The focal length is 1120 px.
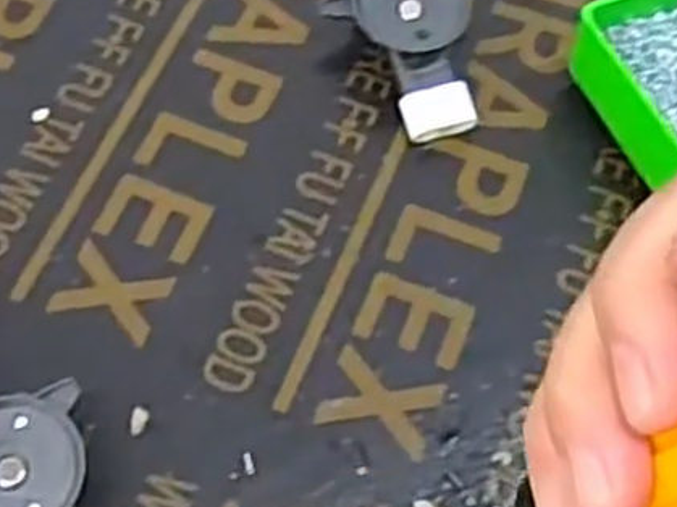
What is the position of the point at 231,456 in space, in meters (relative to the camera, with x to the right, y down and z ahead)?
(-0.034, 0.065, 0.359)

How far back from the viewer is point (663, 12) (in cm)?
42.3

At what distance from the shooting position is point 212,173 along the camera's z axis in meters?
0.408

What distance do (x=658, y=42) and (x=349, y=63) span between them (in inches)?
4.53

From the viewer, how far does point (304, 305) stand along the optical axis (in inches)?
15.23

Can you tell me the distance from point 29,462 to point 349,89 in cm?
18.6

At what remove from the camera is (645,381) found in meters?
0.189

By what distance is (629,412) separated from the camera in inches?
7.60

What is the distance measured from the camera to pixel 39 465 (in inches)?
13.01

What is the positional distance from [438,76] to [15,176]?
160mm

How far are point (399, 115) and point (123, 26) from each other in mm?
116

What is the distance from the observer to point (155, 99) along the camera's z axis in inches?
16.59

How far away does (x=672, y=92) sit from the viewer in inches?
16.06

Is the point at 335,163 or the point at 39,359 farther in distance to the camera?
the point at 335,163

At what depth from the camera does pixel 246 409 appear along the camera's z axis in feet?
1.204

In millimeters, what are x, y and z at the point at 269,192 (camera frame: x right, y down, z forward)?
(-25, -22, 405)

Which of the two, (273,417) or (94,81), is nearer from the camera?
(273,417)

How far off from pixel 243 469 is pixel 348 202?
4.15 inches

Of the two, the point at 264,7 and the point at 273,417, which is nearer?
the point at 273,417

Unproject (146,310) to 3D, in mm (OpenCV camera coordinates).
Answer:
(-66, 20, 383)

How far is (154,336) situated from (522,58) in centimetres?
18.1
